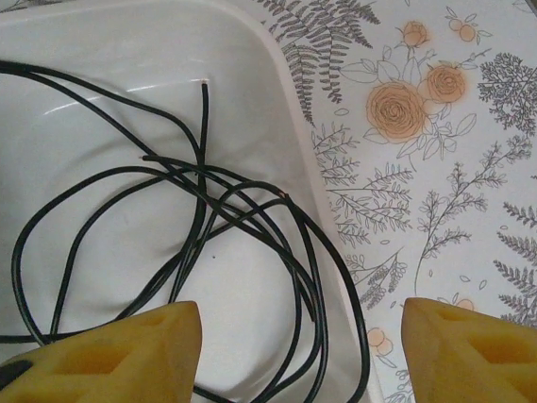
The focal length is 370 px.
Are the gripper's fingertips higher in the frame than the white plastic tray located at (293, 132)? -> No.
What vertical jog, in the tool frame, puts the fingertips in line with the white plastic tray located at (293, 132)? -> 0.9 inches up.
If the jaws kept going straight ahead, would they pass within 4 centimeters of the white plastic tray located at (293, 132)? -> Yes.
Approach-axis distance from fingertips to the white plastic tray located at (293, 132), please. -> ~3.2 inches.
